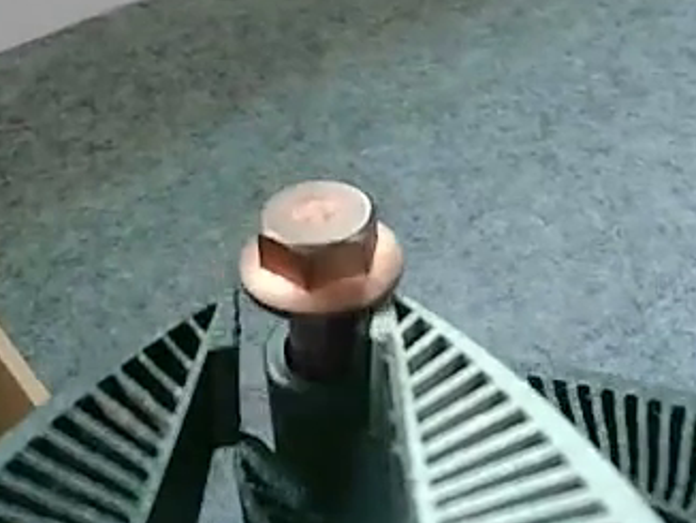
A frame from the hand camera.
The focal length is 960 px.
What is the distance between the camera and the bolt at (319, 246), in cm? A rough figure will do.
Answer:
11
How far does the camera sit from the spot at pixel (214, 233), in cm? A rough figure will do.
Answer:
39
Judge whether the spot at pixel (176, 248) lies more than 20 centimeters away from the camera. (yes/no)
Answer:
Yes.
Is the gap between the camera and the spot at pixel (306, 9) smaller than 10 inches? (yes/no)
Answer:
No.
